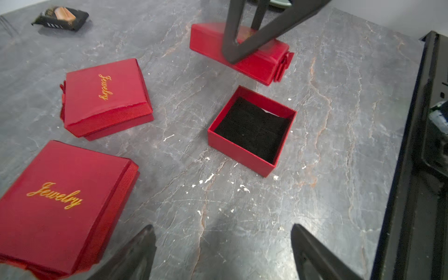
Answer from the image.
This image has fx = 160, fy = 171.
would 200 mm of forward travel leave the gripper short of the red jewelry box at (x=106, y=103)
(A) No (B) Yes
A
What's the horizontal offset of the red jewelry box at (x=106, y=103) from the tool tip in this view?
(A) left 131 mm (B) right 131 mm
A
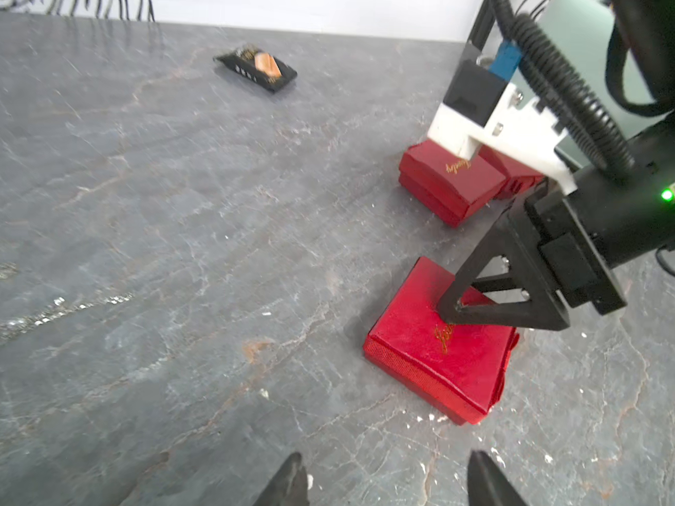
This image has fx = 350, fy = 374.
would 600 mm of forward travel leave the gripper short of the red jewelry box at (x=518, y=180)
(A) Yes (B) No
B
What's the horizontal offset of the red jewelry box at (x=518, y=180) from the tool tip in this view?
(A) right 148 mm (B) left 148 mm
A
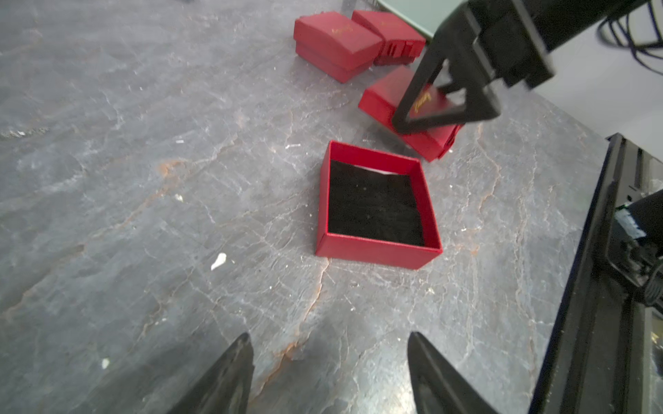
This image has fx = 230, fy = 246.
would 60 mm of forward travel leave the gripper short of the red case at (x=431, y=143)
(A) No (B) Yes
B
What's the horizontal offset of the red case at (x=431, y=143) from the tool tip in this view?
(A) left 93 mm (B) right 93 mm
B
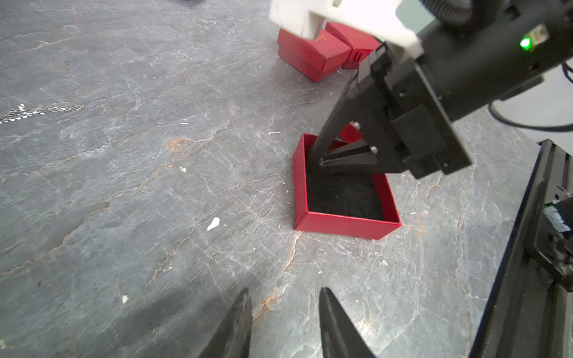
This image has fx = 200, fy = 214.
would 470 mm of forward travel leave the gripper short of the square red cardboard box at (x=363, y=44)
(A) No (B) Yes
A
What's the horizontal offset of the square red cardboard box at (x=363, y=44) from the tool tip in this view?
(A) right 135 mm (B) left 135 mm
A
